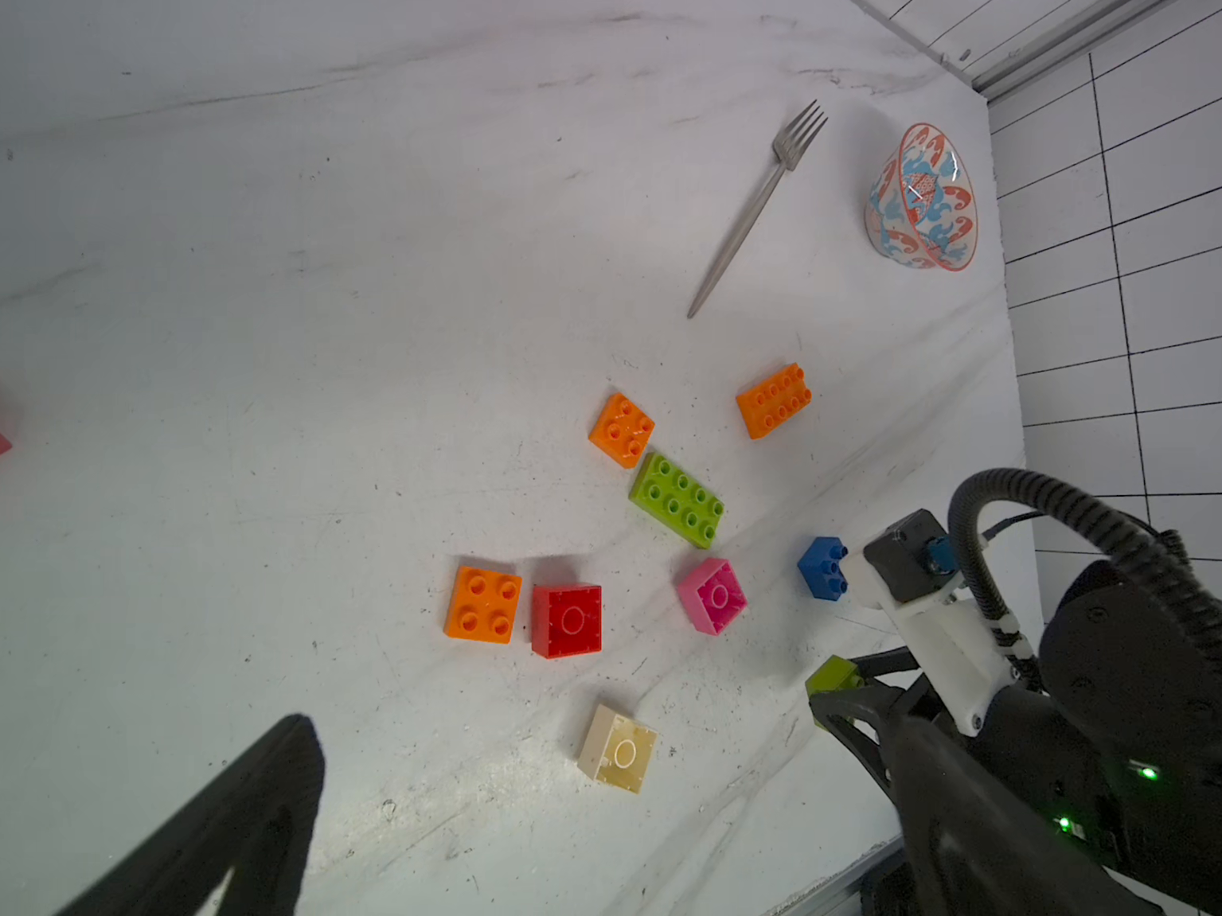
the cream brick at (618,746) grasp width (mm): 38
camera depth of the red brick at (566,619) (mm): 282
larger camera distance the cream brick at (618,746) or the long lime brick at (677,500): long lime brick
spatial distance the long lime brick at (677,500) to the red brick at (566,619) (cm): 9.8
